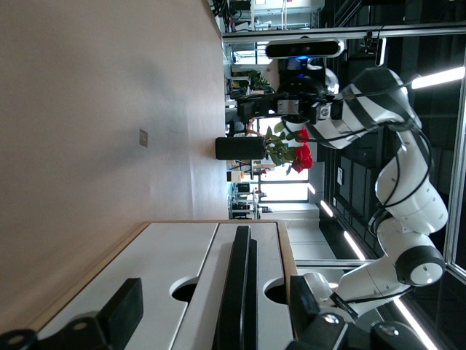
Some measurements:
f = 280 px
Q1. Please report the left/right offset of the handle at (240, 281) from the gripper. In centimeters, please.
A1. 1.4 centimeters right.

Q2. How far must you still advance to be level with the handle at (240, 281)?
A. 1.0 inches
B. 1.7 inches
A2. B

